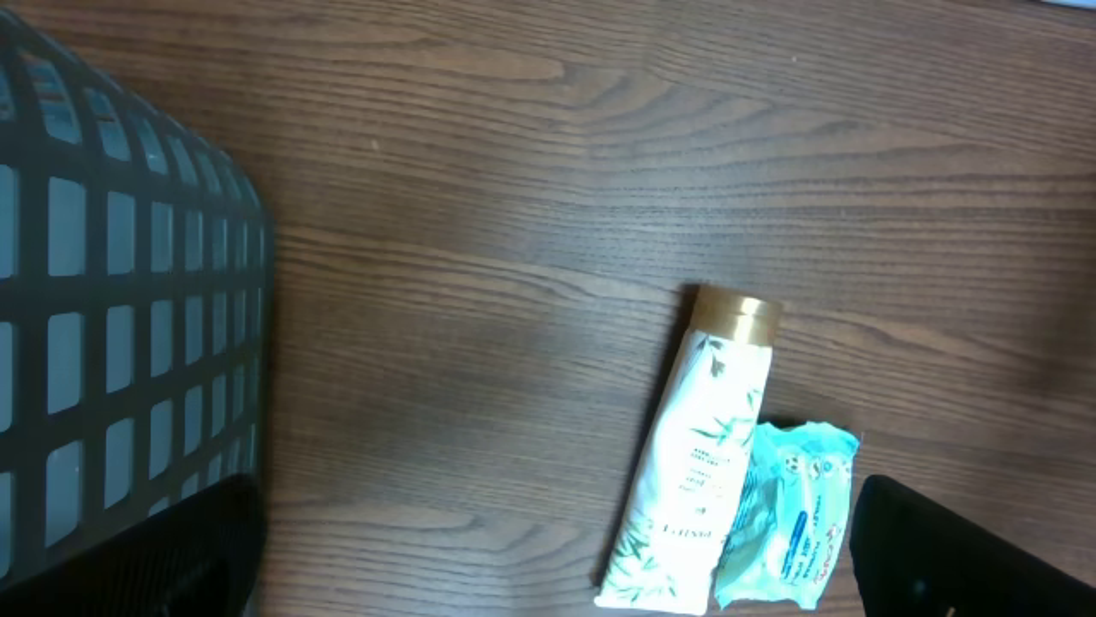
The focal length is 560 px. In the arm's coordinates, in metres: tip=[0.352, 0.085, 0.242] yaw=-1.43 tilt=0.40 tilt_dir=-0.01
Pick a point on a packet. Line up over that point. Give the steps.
Packet: at (781, 549)
Spot straight below the gripper: (523, 342)
Error right in the picture ≈ 0.154 m
Error up in the picture ≈ -0.121 m
Picture right, in the arm's axes = (cos(yaw), sin(yaw)) = (cos(-1.43), sin(-1.43)) = (0.140, -0.990)
Picture up, in the arm's axes = (-sin(yaw), cos(yaw)) = (0.990, 0.140)
Move = error right * picture right + error up * picture up = 0.154 * (0.140, -0.990) + (-0.121) * (0.990, 0.140) = (-0.098, -0.169) m
Goal = tip + move = (0.352, 0.085) + (-0.098, -0.169) = (0.254, -0.084) m
Length of the move = sqrt((-0.098)^2 + (-0.169)^2) = 0.195 m
Lined up already (within 0.02 m)? 0.195 >= 0.02, so no
